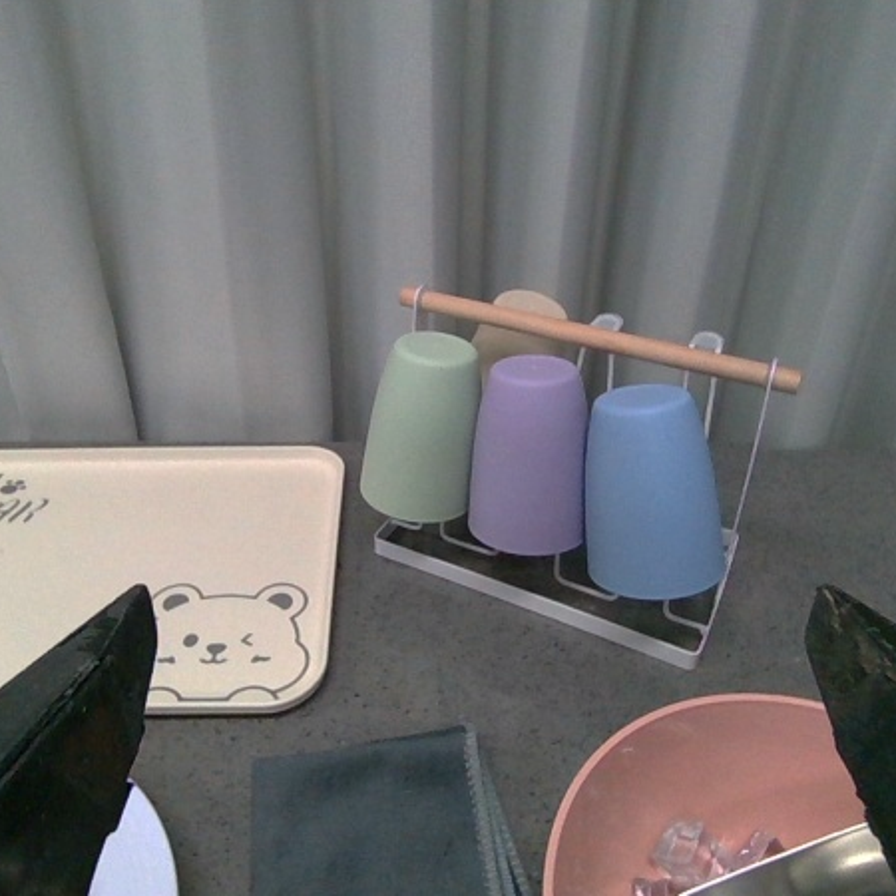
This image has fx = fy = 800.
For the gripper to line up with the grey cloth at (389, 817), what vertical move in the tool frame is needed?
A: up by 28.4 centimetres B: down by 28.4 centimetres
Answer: B
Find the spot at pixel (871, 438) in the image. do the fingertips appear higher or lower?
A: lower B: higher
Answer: A
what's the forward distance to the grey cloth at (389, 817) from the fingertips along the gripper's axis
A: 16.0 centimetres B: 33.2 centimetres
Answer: A
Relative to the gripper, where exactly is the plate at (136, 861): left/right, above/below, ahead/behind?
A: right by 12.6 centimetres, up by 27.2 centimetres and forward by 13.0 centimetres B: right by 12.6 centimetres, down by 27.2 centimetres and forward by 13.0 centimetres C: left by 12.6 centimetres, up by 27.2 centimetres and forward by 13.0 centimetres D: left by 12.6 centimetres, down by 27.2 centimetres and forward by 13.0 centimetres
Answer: D
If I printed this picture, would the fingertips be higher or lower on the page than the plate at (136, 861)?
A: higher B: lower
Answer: A
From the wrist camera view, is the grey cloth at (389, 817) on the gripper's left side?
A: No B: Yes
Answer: B
